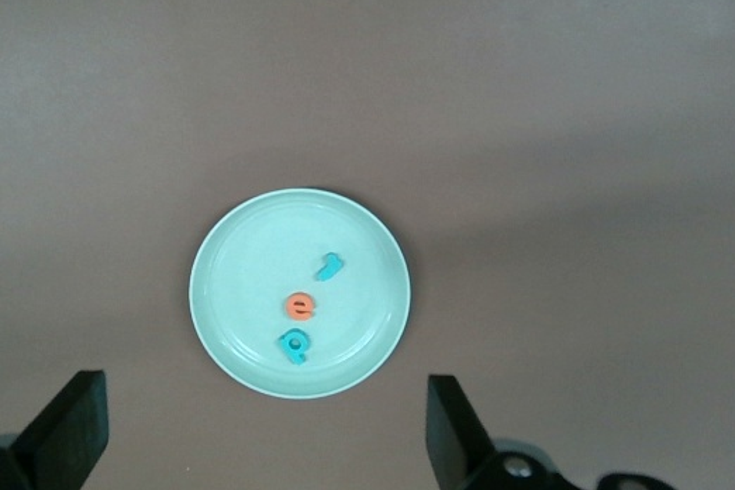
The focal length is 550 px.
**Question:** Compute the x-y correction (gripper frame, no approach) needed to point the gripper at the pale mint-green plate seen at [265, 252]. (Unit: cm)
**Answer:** Left 2.5 centimetres, down 3.9 centimetres

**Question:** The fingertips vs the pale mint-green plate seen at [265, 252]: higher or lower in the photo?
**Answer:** Lower

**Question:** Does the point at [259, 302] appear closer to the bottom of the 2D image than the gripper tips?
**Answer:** No

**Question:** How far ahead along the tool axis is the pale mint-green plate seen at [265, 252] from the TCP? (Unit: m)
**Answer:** 0.336 metres

